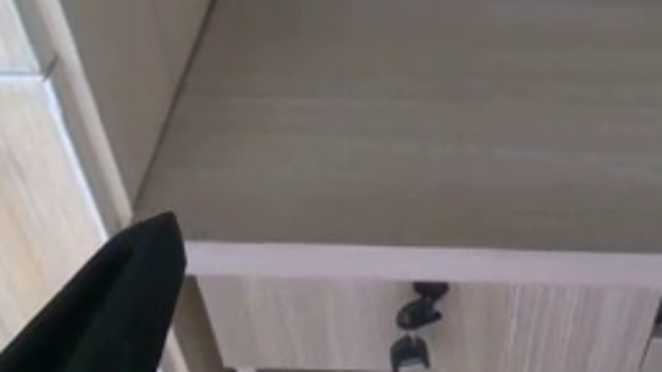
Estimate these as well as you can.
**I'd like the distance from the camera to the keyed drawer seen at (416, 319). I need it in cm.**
approximately 50.2 centimeters

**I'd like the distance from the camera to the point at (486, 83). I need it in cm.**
approximately 57.3 centimeters

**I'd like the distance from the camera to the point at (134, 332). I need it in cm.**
approximately 11.1 centimeters

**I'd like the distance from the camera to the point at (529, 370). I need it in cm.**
approximately 55.9 centimeters

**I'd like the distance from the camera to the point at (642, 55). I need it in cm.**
approximately 58.5 centimeters

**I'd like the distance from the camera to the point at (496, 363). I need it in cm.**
approximately 55.4 centimeters

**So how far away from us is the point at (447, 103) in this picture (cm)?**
approximately 56.0 centimeters

